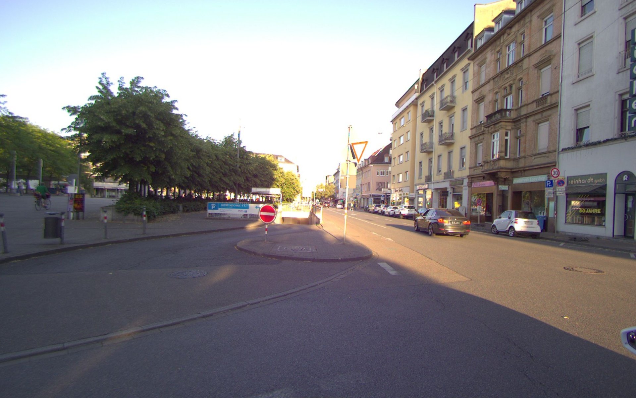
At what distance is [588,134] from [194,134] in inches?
1198

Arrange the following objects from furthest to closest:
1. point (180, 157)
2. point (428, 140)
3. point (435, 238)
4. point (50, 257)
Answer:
point (428, 140), point (180, 157), point (435, 238), point (50, 257)

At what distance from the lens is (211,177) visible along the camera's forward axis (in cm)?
3333

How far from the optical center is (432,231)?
1597cm

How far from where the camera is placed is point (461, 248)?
1133cm

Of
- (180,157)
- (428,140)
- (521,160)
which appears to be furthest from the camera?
(428,140)

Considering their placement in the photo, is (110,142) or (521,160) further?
(521,160)

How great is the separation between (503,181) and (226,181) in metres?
27.9

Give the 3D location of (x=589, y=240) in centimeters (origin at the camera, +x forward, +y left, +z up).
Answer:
(1612, -1327, -184)

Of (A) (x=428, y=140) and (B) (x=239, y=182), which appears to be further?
(A) (x=428, y=140)

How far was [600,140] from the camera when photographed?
18.2m

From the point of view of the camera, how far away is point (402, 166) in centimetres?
5399

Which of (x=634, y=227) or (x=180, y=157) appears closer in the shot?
(x=634, y=227)

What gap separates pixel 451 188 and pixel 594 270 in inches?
1199

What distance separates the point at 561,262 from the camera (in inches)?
346

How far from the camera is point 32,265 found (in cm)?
701

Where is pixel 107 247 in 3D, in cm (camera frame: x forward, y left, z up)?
(949, 619, -130)

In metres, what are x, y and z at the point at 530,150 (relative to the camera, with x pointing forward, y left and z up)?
(23.85, -15.33, 3.59)

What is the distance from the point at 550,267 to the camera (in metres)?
8.19

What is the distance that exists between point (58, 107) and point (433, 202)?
37873 mm

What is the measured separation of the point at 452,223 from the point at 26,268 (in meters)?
15.0

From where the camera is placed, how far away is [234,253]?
891 cm

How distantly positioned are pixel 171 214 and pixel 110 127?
8052 mm
